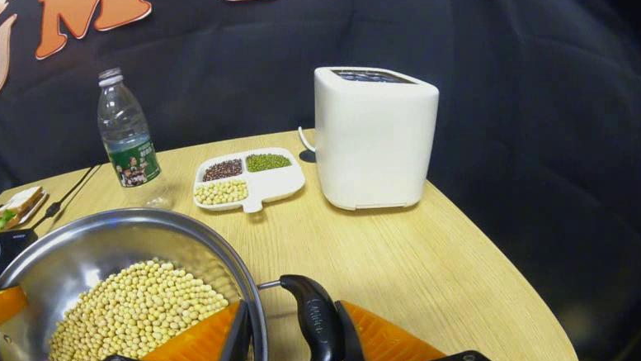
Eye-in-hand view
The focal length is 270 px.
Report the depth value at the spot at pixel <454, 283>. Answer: 8.2in.
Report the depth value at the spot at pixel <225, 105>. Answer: 21.4in.
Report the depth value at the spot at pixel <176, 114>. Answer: 20.4in.
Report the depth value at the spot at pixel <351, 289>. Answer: 8.3in.
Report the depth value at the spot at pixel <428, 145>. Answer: 10.5in.
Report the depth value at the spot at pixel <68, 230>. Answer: 6.3in.
